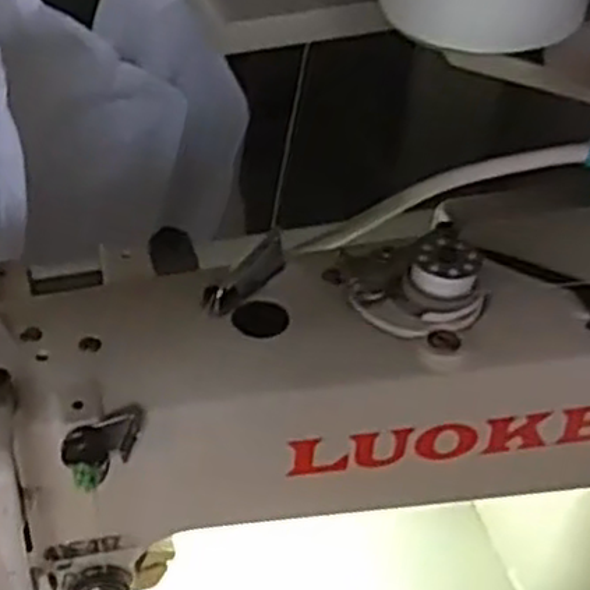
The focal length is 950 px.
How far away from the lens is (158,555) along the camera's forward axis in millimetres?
402

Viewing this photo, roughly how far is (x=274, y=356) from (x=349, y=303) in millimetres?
39

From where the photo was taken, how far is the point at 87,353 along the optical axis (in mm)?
339

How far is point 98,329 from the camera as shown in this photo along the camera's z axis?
35.1 cm

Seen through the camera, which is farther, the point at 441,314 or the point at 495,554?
the point at 495,554

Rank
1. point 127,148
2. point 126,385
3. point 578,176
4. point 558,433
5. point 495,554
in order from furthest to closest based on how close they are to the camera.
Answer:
1. point 127,148
2. point 495,554
3. point 578,176
4. point 558,433
5. point 126,385

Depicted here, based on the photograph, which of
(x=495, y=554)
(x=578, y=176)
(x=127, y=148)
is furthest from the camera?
(x=127, y=148)

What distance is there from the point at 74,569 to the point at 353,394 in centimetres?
13.1

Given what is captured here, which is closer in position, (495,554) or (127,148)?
(495,554)

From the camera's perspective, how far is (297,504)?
0.372m

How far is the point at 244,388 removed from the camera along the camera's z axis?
34.2 centimetres

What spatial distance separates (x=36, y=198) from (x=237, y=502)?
0.984 m

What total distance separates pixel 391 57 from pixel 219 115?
0.297 metres

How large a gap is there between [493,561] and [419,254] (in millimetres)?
271

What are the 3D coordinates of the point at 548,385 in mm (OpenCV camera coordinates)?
(92, 35, 372)

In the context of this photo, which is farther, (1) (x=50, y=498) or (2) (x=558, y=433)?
(2) (x=558, y=433)

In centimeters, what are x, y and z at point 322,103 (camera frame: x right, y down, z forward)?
(3.5, -27.9, 146.2)

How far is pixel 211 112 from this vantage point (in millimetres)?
1260

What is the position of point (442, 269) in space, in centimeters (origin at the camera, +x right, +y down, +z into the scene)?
(5.2, -0.8, 35.9)

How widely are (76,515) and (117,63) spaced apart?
1112 mm

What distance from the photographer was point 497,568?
1.849ft

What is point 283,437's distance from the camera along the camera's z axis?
0.349 m

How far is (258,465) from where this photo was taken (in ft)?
1.161
